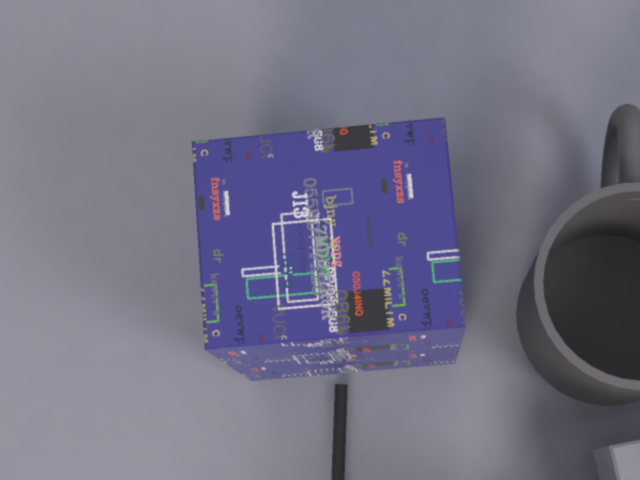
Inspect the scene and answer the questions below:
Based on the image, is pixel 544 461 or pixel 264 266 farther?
pixel 544 461

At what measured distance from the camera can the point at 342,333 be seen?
1.338 ft

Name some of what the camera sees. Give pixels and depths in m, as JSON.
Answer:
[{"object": "mug", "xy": [591, 283], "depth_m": 0.520}]

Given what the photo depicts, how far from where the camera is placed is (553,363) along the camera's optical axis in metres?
0.469

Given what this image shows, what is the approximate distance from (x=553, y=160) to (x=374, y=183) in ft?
0.465

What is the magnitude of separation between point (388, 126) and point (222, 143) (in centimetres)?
5.2

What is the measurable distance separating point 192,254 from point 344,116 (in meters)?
0.083

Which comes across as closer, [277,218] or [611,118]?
[277,218]

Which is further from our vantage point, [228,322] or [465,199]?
[465,199]

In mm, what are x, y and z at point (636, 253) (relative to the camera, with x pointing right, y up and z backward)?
(123, -5, -521)

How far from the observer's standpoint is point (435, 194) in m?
0.414

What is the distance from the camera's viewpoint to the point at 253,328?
410 millimetres

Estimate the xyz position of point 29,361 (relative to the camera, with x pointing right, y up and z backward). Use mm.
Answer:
(-116, -48, -534)

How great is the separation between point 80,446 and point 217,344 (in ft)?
0.464

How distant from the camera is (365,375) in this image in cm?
52.4

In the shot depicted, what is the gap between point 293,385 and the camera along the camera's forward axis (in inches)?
20.67

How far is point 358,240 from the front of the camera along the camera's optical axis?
413 mm

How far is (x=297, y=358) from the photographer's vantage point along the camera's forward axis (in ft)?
1.497
